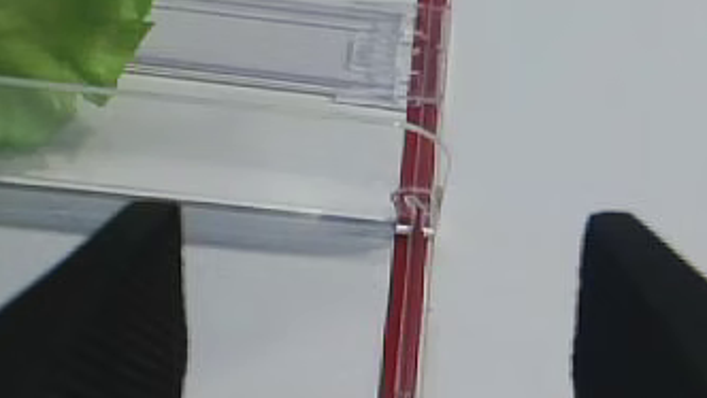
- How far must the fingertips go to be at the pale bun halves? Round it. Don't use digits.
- not in the image
- Point to the red strip.
- (422, 184)
